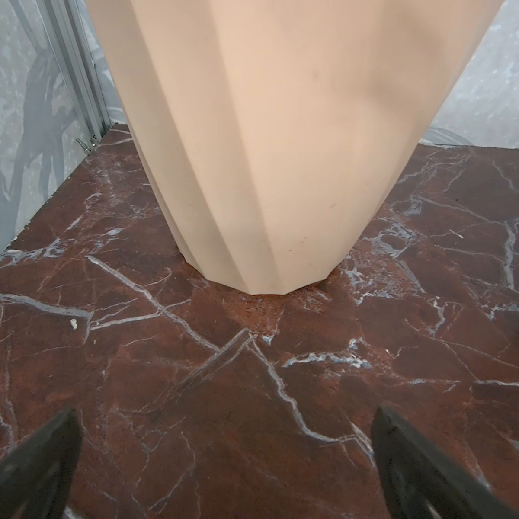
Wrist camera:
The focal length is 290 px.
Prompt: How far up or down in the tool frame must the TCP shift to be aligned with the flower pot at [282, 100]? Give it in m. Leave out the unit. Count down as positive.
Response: -0.088

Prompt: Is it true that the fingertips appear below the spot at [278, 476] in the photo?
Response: Nope

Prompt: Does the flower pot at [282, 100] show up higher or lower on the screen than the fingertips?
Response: Higher

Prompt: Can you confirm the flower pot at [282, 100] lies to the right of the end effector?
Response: Yep

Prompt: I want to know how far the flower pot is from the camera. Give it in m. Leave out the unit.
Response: 0.102

